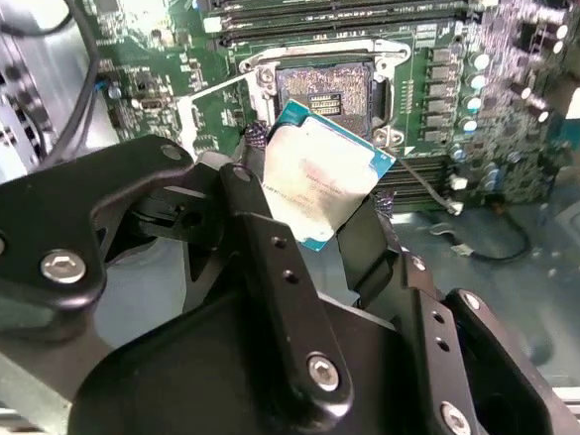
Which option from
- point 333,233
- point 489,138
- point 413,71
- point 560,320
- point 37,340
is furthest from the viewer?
point 489,138

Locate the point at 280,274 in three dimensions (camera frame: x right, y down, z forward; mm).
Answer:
(-2, 11, 77)

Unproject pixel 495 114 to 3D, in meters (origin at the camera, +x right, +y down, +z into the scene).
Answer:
(0.133, -0.067, 0.255)

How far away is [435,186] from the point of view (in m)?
0.283

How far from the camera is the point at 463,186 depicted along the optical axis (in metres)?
0.266

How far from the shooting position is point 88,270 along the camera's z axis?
0.062 metres

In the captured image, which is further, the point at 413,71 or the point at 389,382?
the point at 413,71

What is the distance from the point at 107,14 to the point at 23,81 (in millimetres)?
87

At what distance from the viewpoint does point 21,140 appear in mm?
186

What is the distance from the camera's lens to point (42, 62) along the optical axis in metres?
0.250

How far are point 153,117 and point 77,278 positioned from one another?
22.1cm

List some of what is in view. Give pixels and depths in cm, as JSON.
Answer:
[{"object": "cpu", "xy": [317, 176], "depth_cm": 14.5}]

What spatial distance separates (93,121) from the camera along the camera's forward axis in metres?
0.275

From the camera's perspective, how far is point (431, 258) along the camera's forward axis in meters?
0.269

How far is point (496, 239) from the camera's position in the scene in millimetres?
271

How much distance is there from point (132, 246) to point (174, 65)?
0.577 feet

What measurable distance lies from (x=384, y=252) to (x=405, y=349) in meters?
0.046

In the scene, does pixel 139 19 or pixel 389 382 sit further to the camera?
pixel 139 19
